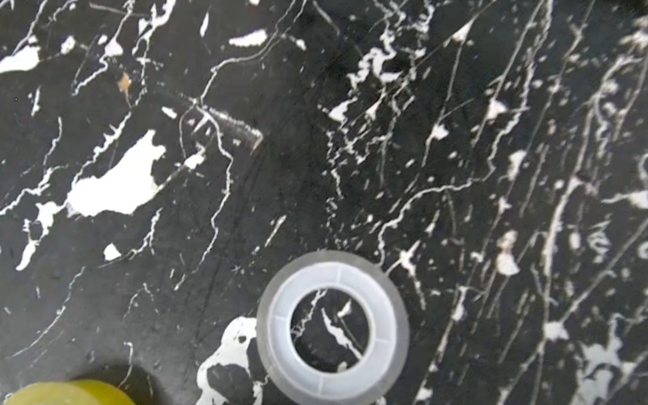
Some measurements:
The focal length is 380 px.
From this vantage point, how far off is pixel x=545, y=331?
12.6 cm, roughly.
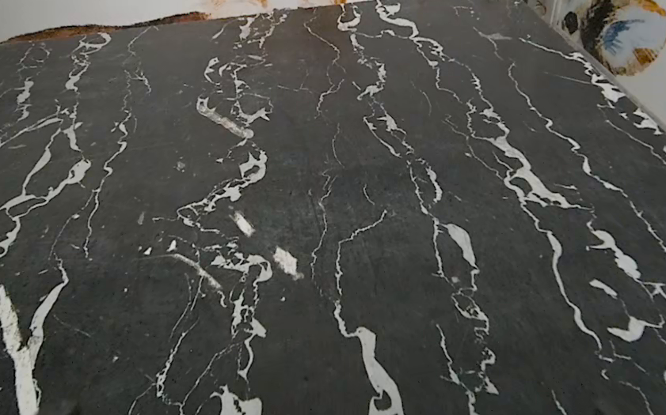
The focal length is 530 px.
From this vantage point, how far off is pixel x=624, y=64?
41.4 cm, roughly.
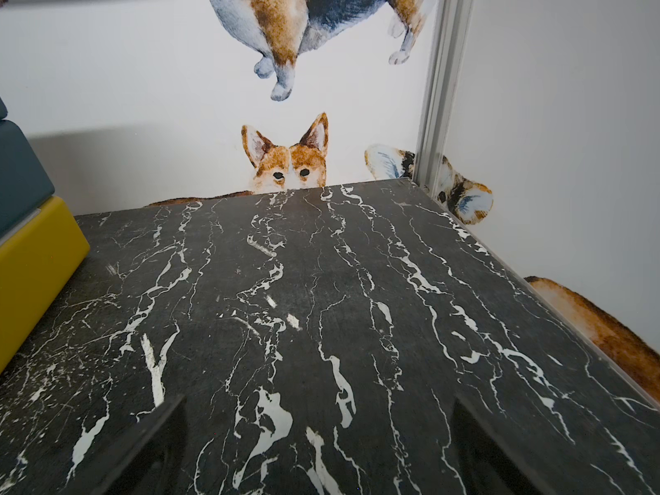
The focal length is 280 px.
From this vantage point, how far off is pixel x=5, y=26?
33.5 cm, roughly.
